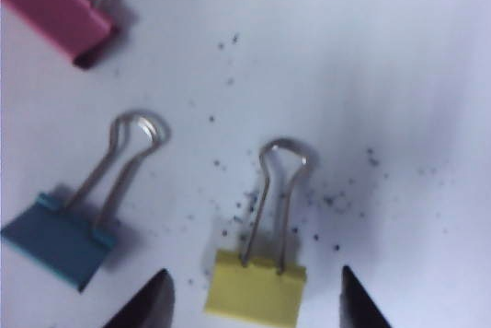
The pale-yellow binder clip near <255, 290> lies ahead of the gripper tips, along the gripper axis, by 1.0 cm.
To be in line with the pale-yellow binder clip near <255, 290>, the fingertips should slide 0.3 cm left.
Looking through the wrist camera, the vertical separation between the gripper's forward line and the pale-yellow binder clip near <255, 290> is 2.0 cm down.
